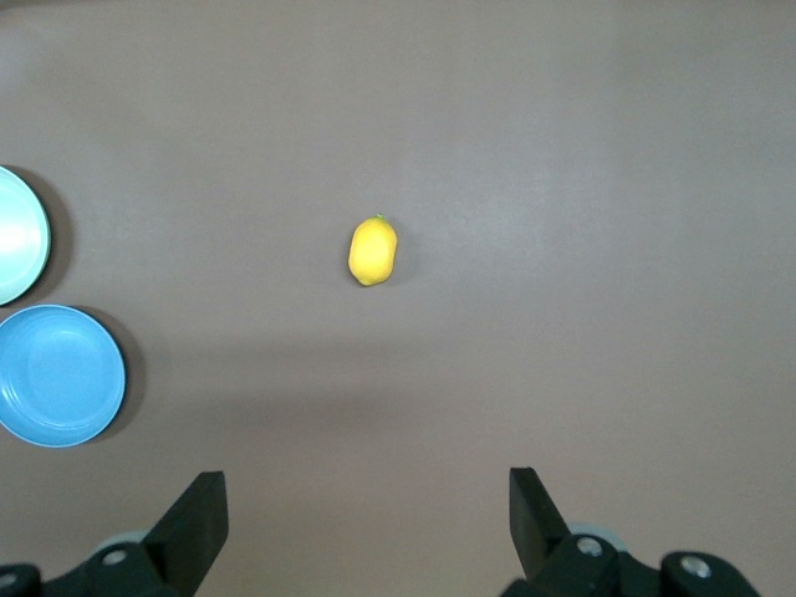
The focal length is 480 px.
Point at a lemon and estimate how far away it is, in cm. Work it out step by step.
Position in the image: (371, 258)
Opposite edges: (367, 286), (377, 215)
Apparent size = sqrt((377 - 367)^2 + (286 - 215)^2) = 72 px
Real size ≈ 8.8 cm
Depth = focal length * real size / apparent size = 480 * 8.8 / 72 = 58.7 cm
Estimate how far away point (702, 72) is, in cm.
62.2
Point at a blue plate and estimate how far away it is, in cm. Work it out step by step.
Position in the image: (62, 363)
Opposite edges: (62, 306), (62, 447)
Apparent size = 447 - 306 = 141 px
Real size ≈ 19.4 cm
Depth = focal length * real size / apparent size = 480 * 19.4 / 141 = 66.0 cm
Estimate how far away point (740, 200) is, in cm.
63.2
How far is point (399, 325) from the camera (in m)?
0.657
